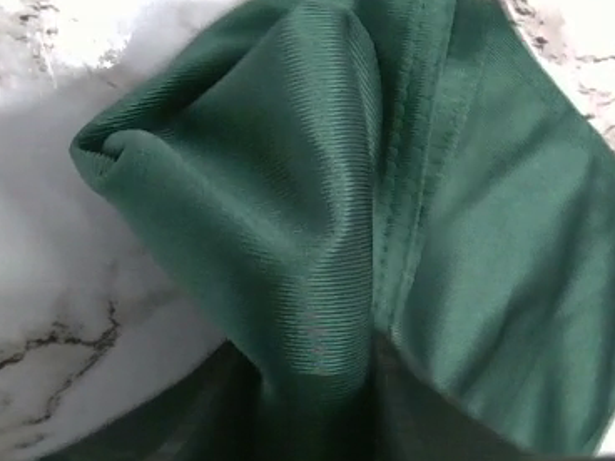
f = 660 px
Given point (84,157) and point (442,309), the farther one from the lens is point (442,309).
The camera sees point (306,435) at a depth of 116 mm.
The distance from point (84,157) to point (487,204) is 114 mm.
